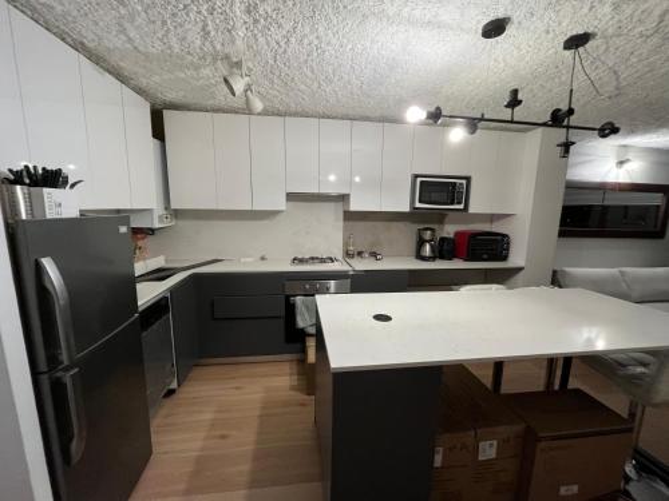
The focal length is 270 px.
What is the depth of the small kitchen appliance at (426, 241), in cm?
296.1
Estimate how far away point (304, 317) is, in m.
2.441
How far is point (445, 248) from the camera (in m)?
2.988
